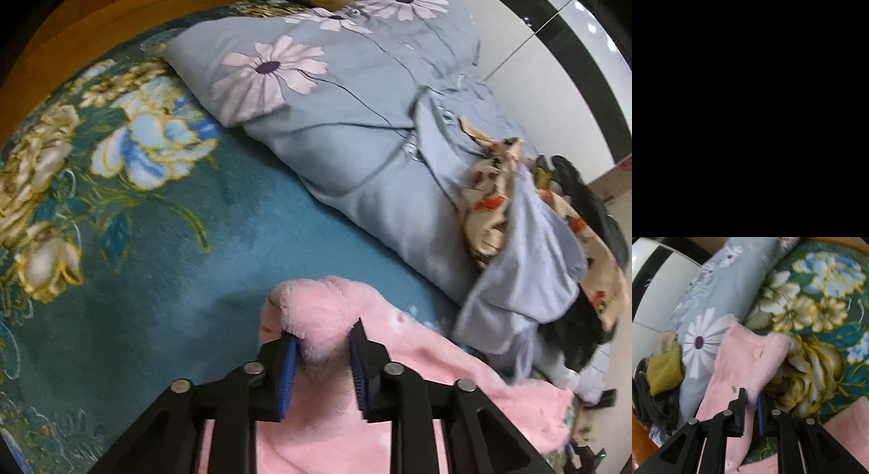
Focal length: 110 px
Query: Of the spot at (763,407) and the spot at (671,282), which has the smaller depth?
Result: Of the spot at (763,407) and the spot at (671,282), the camera is closer to the spot at (763,407).
Query: Between the spot at (684,329) and the spot at (692,411), which is nearer the lens?
Result: Of the spot at (692,411) and the spot at (684,329), the lower depth value goes to the spot at (692,411).
Query: distance from the spot at (684,329) to the spot at (671,282)?
Result: Measured in 3D, the distance from the spot at (684,329) to the spot at (671,282) is 118.3 cm.
Query: camera to the spot at (711,280) longer than camera to the spot at (666,420)?
Result: Yep.
Query: From the camera, how far is the spot at (703,300)?
Result: The scene depth at the spot at (703,300) is 27.7 cm.
Query: Could you tell me how far apart the spot at (692,411) and the spot at (763,407) really are?
Result: Measured point to point, the spot at (692,411) and the spot at (763,407) are 29.0 cm apart.
